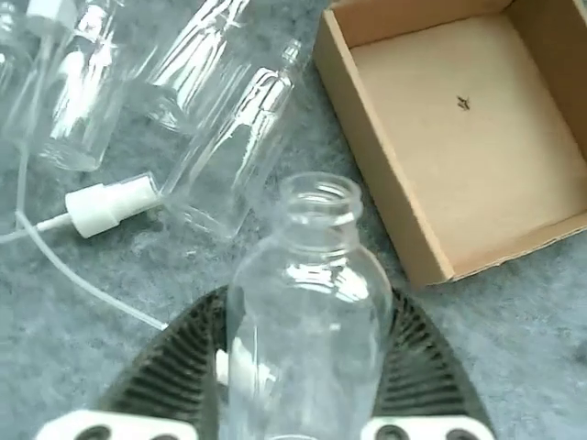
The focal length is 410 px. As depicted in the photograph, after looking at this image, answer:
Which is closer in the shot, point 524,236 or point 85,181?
point 85,181

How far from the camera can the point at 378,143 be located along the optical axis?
207mm

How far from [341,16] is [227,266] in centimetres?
15.0

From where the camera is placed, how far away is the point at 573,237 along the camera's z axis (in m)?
0.255

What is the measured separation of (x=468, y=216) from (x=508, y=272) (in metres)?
0.039

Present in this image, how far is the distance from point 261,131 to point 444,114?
0.377ft

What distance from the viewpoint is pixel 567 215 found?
25.5 centimetres

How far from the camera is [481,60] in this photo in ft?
0.896

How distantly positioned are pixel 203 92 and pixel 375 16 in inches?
4.30

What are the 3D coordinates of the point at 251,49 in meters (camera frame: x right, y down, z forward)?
(-0.032, -0.103, 0.250)

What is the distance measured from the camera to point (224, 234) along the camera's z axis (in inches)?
8.76

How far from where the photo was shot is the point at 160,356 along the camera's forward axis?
0.091 m

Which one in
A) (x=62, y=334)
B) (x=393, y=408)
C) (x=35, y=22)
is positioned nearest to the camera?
(x=393, y=408)

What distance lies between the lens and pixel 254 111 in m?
0.242

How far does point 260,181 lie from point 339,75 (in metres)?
0.072

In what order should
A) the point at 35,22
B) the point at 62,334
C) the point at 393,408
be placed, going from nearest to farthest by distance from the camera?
1. the point at 393,408
2. the point at 62,334
3. the point at 35,22

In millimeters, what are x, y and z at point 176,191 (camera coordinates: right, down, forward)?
(-69, -16, 224)

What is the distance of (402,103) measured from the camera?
0.257 m

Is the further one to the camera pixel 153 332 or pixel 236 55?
pixel 236 55

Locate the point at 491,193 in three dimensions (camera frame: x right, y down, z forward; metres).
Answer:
(0.113, -0.016, 0.251)

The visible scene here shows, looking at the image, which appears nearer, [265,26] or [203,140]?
[203,140]

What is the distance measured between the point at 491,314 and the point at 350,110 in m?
0.139

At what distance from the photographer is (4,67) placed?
225mm
